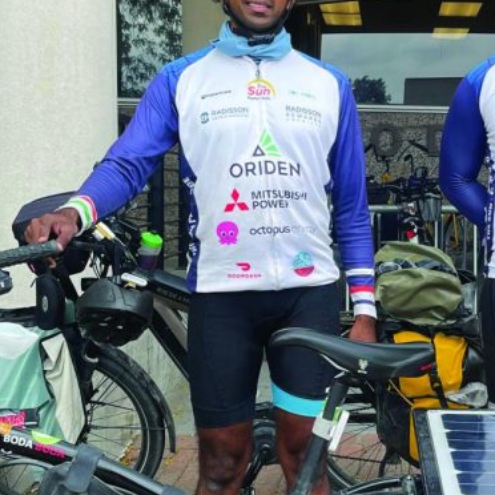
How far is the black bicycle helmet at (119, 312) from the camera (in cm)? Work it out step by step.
Edge pixels: (76, 310), (153, 310)
Actual size ~ 29.9 cm
Apparent size = 153 - 76 = 77 px
Focal length ~ 1130 px
Depth = focal length * actual size / apparent size = 1130 * 29.9 / 77 = 438.8 cm
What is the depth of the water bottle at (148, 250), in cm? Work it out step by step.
Edge pixels: (153, 231), (147, 269)
Actual size ~ 17.1 cm
Apparent size = sqrt((153 - 147)**2 + (269 - 231)**2) = 38 px
Depth = focal length * actual size / apparent size = 1130 * 17.1 / 38 = 508.5 cm
